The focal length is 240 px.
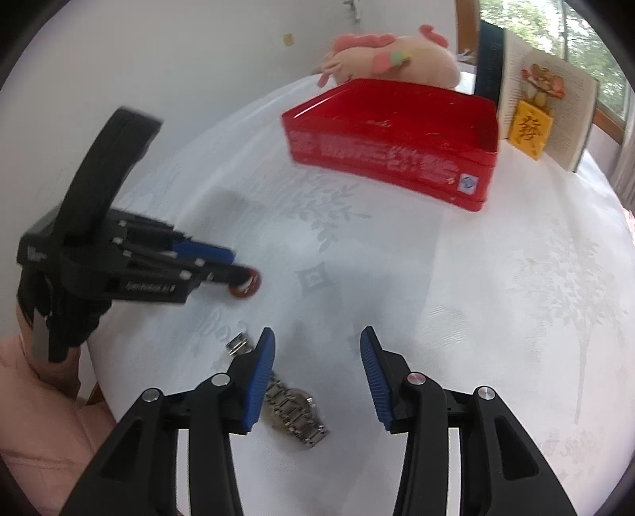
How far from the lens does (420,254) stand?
0.617 ft

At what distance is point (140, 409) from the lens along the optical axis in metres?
0.052

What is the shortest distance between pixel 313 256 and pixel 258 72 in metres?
1.360

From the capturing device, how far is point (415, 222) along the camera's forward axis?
20.8 centimetres

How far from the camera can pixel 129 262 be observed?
106 millimetres

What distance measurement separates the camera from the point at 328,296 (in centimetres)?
18.3

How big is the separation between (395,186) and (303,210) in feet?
0.336

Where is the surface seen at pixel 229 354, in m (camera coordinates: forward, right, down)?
(0.168, -0.066, 0.064)

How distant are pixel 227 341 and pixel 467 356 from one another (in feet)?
0.579

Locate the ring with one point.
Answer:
(247, 285)

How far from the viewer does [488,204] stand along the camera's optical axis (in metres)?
0.206

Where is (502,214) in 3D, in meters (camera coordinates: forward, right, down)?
(0.196, 0.194, -0.058)

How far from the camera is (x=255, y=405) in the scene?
2.83 inches

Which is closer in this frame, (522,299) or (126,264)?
(126,264)

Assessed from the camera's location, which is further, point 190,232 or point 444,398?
point 190,232

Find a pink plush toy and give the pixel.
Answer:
[391,58]

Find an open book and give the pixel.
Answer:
[559,116]

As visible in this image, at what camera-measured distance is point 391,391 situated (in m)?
0.071

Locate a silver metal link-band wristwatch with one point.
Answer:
(292, 411)

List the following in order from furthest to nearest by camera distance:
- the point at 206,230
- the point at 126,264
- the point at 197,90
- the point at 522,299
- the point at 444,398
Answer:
the point at 197,90
the point at 206,230
the point at 522,299
the point at 126,264
the point at 444,398

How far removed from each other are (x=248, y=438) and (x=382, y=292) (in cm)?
14.3
